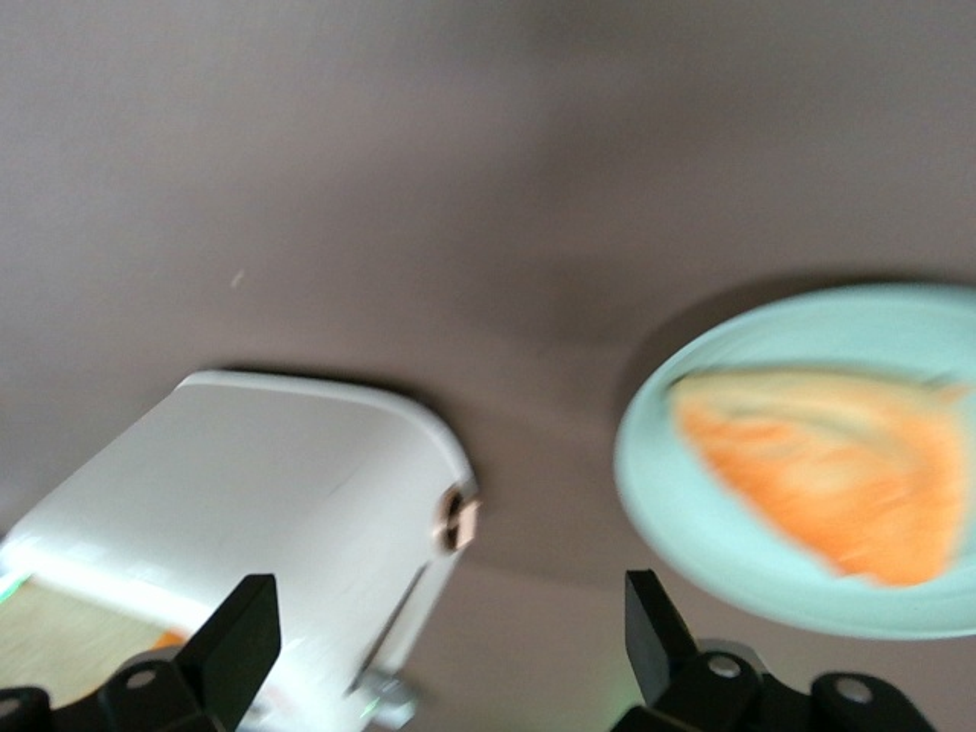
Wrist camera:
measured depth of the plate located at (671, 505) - 319 millimeters.
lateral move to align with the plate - Right by 105 millimeters.
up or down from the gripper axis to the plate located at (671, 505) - Down.
